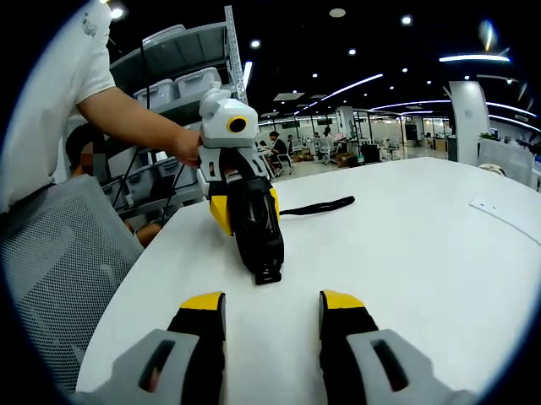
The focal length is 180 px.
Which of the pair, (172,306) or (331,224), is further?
(331,224)

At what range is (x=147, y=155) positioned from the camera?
2.089 meters

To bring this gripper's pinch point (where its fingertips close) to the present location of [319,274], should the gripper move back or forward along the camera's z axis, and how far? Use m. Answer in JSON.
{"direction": "forward", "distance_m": 0.026}

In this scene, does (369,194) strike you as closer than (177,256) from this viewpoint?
No

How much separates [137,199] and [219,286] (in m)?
1.372

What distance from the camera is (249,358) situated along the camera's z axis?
0.274ft

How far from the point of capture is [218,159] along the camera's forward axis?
0.776 feet

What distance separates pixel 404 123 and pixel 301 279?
23.091 feet

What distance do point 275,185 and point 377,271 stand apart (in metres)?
0.411

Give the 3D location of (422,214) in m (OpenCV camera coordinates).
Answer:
(0.219, 0.009, 0.196)

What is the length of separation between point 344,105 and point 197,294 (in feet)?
21.946

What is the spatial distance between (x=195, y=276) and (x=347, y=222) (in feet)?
0.672

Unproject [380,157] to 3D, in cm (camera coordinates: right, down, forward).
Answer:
(315.9, -150.9, 443.8)

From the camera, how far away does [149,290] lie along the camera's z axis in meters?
0.153

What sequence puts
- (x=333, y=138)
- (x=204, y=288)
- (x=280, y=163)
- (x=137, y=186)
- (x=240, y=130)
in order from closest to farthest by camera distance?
1. (x=204, y=288)
2. (x=240, y=130)
3. (x=137, y=186)
4. (x=280, y=163)
5. (x=333, y=138)

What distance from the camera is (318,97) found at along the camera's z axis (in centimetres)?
502.0

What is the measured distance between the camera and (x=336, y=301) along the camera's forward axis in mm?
88

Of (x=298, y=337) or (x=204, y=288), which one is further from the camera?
(x=204, y=288)

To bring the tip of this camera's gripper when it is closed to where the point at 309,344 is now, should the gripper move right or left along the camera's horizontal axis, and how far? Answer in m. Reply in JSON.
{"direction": "right", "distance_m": 0.019}

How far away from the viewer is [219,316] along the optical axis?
0.078 meters

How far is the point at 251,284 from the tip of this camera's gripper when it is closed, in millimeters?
39

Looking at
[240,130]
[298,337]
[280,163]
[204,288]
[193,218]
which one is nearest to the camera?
[298,337]

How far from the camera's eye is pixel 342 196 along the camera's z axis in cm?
33.4

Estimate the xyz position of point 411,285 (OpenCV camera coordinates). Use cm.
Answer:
(11.3, 6.4, 10.4)

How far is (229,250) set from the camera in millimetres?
220

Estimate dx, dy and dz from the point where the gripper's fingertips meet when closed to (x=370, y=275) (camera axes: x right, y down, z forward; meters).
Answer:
(0.081, -0.003, 0.007)

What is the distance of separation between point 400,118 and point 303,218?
697.4 centimetres
